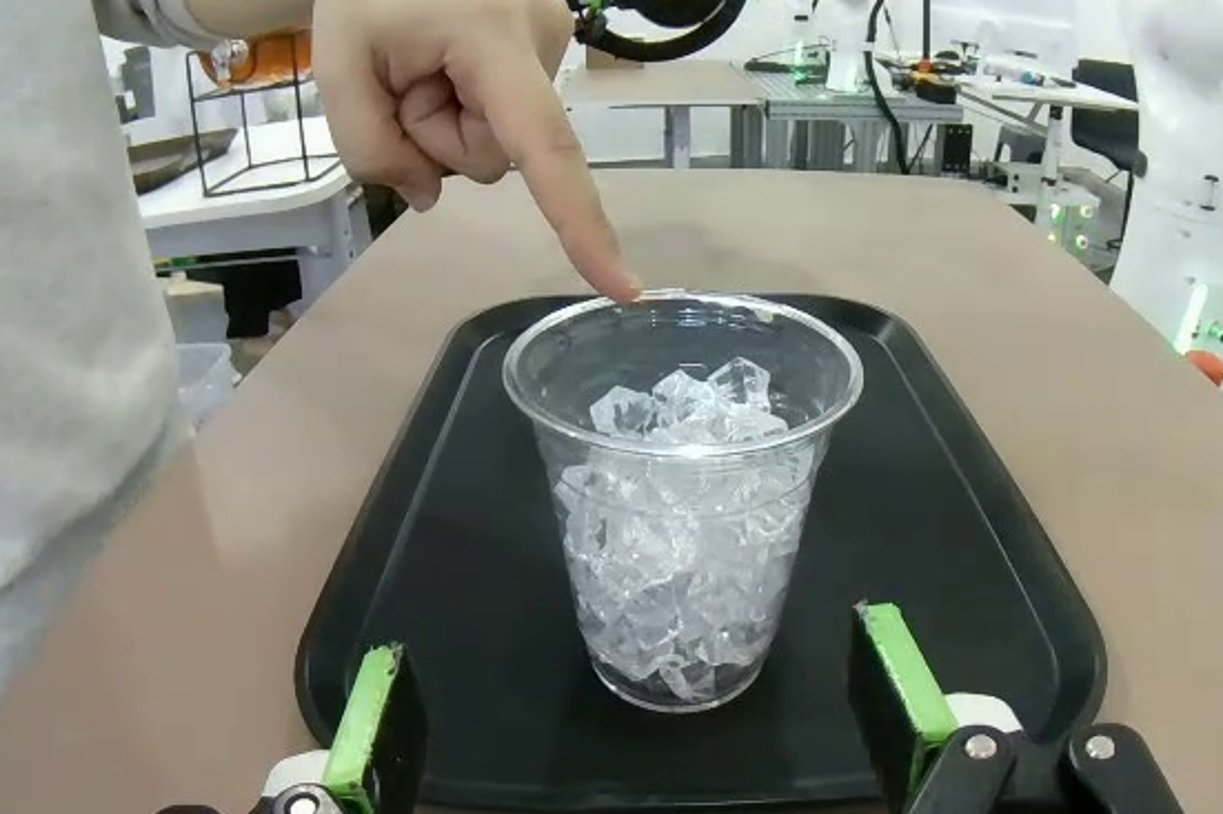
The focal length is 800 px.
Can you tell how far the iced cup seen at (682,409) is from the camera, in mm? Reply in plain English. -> The camera is separated from the iced cup seen at (682,409) by 233 millimetres.
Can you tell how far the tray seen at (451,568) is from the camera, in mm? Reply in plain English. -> The camera is separated from the tray seen at (451,568) by 296 millimetres.
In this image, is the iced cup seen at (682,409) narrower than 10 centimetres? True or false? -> true
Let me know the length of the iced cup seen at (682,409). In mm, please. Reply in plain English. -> The actual length of the iced cup seen at (682,409) is close to 113 millimetres.
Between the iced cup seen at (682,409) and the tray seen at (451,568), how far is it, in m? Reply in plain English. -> Going straight from the tray seen at (451,568) to the iced cup seen at (682,409) covers 0.122 metres.
